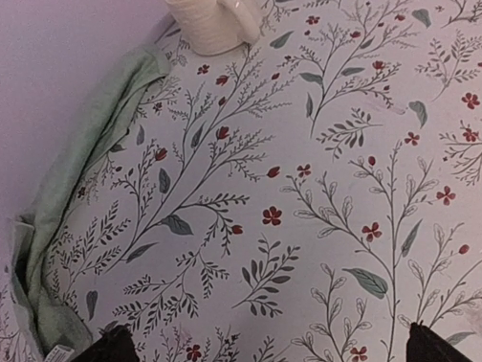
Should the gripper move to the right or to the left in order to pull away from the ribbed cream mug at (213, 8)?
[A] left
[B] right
[B]
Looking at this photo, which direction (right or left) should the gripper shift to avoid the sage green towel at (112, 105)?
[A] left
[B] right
[B]
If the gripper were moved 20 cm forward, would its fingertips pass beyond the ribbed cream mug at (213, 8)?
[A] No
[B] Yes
[A]
